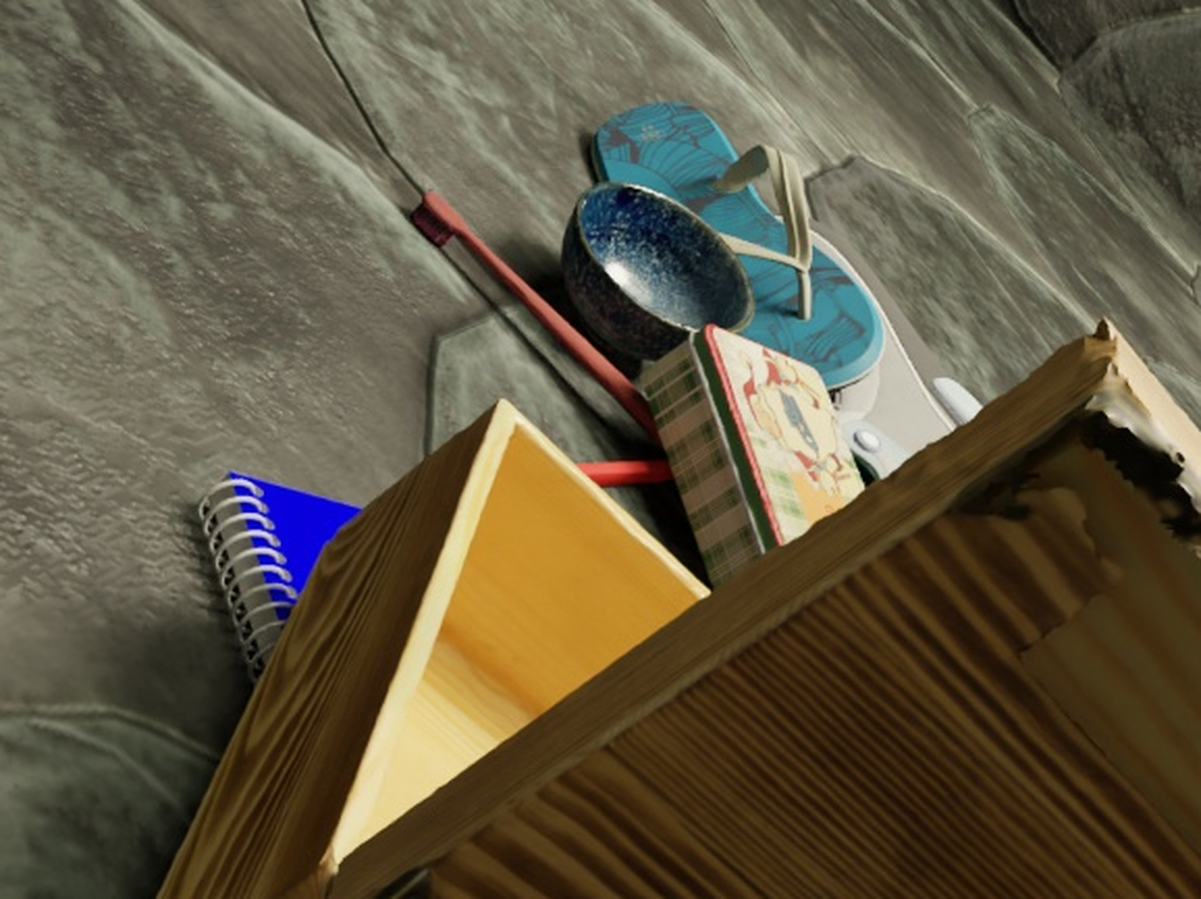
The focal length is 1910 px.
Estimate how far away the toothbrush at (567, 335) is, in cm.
98.5
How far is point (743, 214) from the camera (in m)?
1.112
